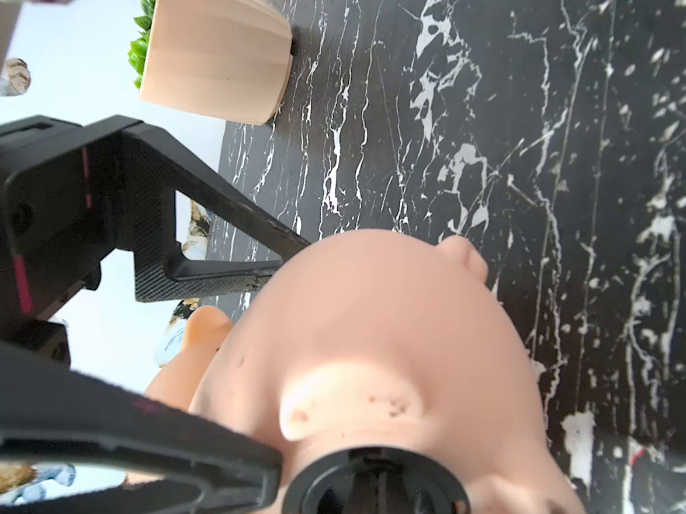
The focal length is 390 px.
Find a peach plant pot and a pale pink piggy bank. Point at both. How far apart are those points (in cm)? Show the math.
Peach plant pot: pixel (217, 59), depth ~ 34.6 cm
Pale pink piggy bank: pixel (373, 349), depth ~ 7.8 cm
Difference across the image ~ 23.1 cm
Depth difference = 34.6 - 7.8 = 26.8 cm
Straight-line distance = sqrt(difference across the image**2 + depth difference**2) = sqrt(23.1**2 + 26.8**2) = 35.4 cm
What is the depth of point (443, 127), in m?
0.20
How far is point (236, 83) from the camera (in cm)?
36.5
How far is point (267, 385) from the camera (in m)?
0.08
